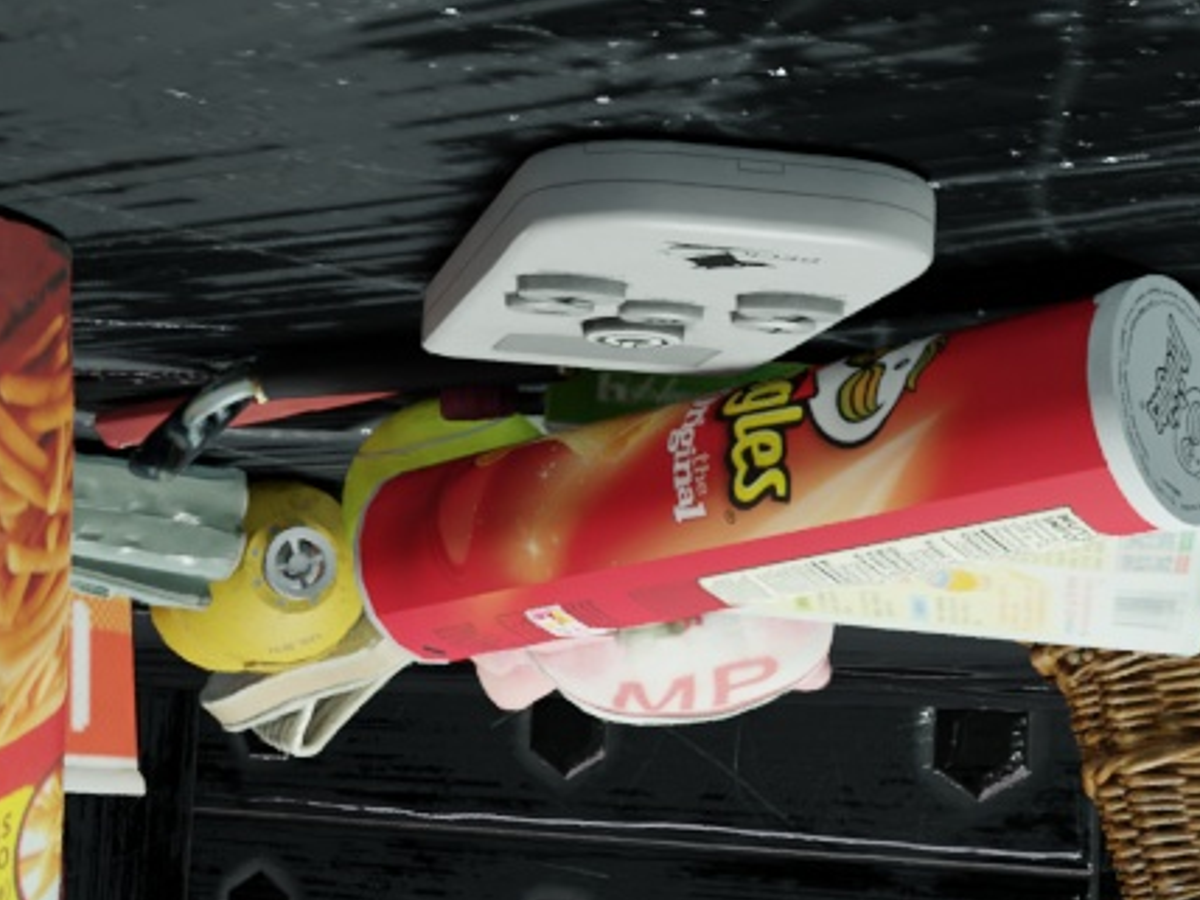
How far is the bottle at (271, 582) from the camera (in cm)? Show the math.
Edge pixels: (153, 608), (365, 608)
Physical span across the line of sight: about 8.3 cm
Span in pixels = 365 - 153 = 212 px
Focal length: about 2570 px
Distance = focal length * physical span / span in pixels = 2570 * 8.3 / 212 = 100.6 cm
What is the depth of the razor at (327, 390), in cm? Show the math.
Edge pixels: (105, 444), (557, 370)
Physical span across the line of sight: about 11.7 cm
Span in pixels = sqrt((557 - 105)^2 + (444 - 370)^2) = 458 px
Distance = focal length * physical span / span in pixels = 2570 * 11.7 / 458 = 65.7 cm
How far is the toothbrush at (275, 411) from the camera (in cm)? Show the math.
Edge pixels: (99, 440), (422, 390)
Physical span across the line of sight: about 9.2 cm
Span in pixels = sqrt((422 - 99)^2 + (440 - 390)^2) = 327 px
Distance = focal length * physical span / span in pixels = 2570 * 9.2 / 327 = 72.3 cm
